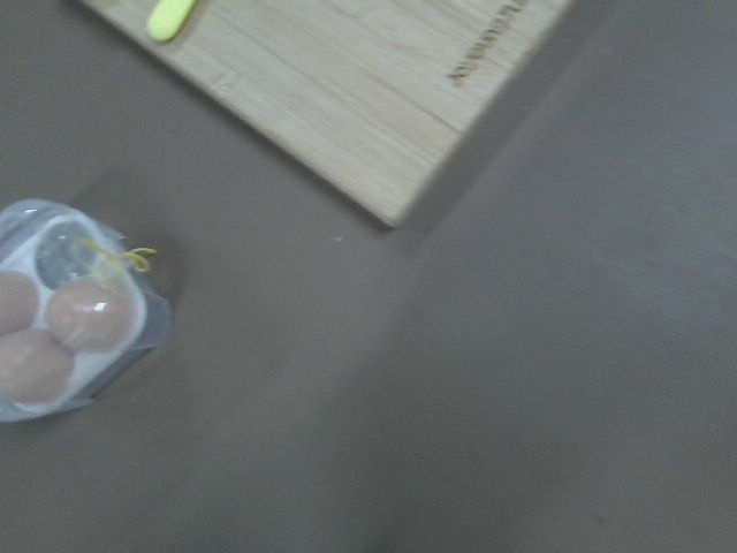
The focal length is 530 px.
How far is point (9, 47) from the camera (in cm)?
39.7
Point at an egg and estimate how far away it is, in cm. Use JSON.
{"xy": [37, 365], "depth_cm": 29.1}
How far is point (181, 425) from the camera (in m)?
0.327
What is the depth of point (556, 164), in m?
0.308
